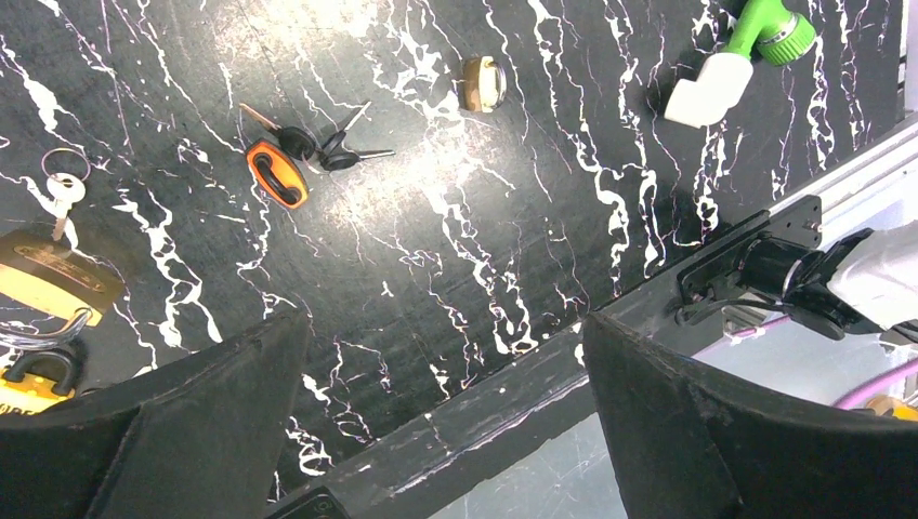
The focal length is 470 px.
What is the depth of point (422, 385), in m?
0.427
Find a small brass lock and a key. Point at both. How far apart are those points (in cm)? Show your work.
Small brass lock: pixel (482, 84), depth ≈ 32.1 cm
Key: pixel (66, 191), depth ≈ 28.4 cm
Offset in the image plane ≈ 26.9 cm
Depth offset = 32.1 - 28.4 = 3.7 cm
Straight-line distance = √(offset in the image plane² + depth offset²) = √(26.9² + 3.7²) = 27.2 cm
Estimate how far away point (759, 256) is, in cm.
48.3
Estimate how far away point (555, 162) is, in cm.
39.7
